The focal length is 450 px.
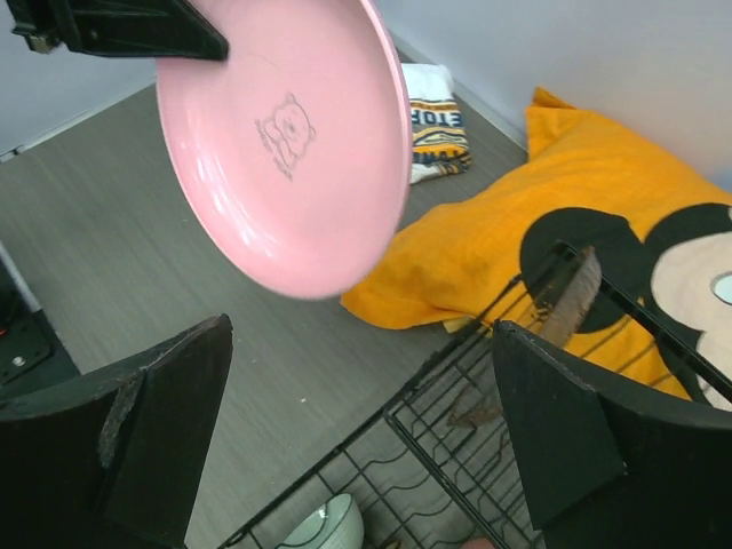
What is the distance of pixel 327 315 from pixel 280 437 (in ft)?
0.529

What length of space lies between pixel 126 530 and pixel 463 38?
805 millimetres

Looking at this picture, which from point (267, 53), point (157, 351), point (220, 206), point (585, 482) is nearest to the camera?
point (585, 482)

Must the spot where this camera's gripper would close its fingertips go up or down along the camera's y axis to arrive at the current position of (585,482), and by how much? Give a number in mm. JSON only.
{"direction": "down", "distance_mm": 21}

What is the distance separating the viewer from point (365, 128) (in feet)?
0.772

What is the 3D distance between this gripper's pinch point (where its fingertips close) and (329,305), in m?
0.452

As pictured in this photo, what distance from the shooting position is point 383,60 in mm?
209

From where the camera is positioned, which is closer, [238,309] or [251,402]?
[251,402]

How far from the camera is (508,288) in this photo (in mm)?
480

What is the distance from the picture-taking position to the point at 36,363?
549 mm

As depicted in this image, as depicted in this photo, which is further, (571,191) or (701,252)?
(571,191)

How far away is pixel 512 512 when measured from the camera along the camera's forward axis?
18.97 inches

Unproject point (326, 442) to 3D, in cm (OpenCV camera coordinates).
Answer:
(-4.8, 19.8, 52.6)

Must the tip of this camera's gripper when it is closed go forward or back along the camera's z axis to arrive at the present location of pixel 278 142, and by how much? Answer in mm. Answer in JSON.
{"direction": "forward", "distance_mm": 132}

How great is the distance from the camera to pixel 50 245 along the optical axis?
0.624 m

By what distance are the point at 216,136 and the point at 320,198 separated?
98mm

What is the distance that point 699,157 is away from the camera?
55.9 centimetres

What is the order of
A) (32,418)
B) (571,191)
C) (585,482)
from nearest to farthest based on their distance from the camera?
(32,418) → (585,482) → (571,191)

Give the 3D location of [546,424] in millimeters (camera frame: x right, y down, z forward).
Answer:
(41, 35, 102)

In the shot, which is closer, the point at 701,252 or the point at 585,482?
the point at 585,482

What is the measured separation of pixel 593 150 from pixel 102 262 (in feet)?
2.167

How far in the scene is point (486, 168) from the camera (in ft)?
2.294

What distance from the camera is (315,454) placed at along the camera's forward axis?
1.707ft

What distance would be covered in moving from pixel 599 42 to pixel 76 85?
2.633ft

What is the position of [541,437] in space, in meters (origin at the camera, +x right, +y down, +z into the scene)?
(0.041, 0.039, 0.105)

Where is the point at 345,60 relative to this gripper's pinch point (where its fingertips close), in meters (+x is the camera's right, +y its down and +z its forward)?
(-0.008, -0.129, 0.081)

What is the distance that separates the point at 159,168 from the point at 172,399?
66.7 cm
